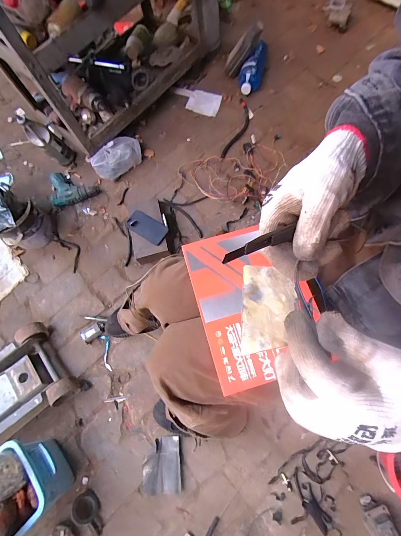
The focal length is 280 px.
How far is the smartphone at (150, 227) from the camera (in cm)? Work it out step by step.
Edges: (130, 216), (164, 238)
Physical span across the line of sight: about 14.2 cm
Apparent span = sqrt((164 - 130)^2 + (238 - 216)^2) = 40 px
Depth = focal length * physical span / apparent span = 280 * 14.2 / 40 = 99.4 cm
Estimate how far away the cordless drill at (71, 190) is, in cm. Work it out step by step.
Edges: (52, 190), (101, 190)
Physical span across the line of sight: about 19.0 cm
Apparent span = 101 - 52 = 49 px
Depth = focal length * physical span / apparent span = 280 * 19.0 / 49 = 108.6 cm
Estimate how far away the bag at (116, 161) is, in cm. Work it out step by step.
Edges: (95, 172), (139, 142)
Physical span across the line of sight: about 20.6 cm
Apparent span = sqrt((139 - 95)^2 + (172 - 142)^2) = 53 px
Depth = focal length * physical span / apparent span = 280 * 20.6 / 53 = 108.8 cm
